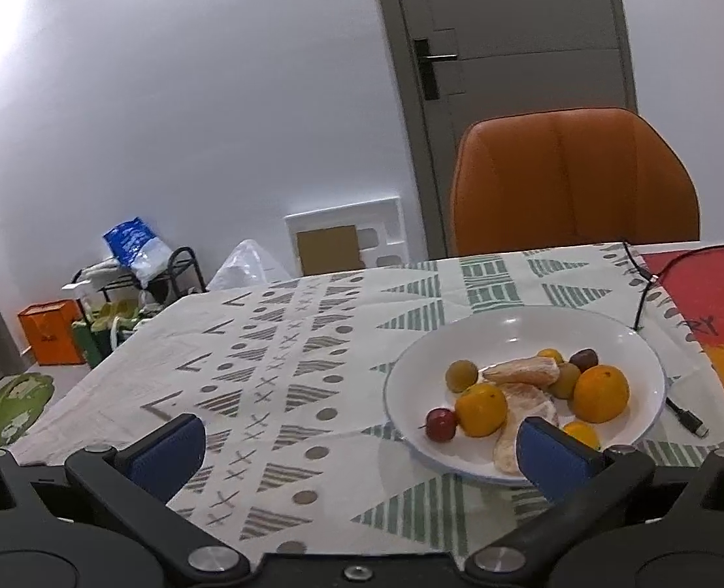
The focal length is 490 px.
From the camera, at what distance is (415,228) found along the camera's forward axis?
6.117 feet

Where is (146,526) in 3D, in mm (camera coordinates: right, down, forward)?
(-32, 34, 60)

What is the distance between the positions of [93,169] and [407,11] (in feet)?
5.070

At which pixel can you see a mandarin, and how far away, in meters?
(482,408), 0.318 meters

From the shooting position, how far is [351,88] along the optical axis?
168.5 centimetres

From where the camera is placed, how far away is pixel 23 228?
217.7 cm

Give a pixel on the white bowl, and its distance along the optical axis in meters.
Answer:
[515,328], 0.407 meters

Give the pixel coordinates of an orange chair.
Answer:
[574, 178]

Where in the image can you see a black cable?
(647, 289)

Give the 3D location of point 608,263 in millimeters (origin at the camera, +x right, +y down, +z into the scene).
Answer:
(299, -38, 541)

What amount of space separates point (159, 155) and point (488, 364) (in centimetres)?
191.2

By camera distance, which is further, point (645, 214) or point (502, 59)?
point (502, 59)

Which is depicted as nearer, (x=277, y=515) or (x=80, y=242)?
(x=277, y=515)

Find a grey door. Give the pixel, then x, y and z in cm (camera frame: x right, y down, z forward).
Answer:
(515, 34), at (54.4, -92.2, 150.0)

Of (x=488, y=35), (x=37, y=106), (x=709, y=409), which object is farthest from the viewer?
(x=37, y=106)

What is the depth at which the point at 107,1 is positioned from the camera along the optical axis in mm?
1634

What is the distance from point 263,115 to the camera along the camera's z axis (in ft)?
5.830

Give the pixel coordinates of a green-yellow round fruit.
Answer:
(460, 375)

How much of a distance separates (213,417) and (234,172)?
163.3cm

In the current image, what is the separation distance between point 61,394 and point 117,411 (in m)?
2.006

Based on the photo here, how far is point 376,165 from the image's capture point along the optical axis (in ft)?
5.878

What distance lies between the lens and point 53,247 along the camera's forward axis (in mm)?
2190

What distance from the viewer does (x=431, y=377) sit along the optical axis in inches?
15.15
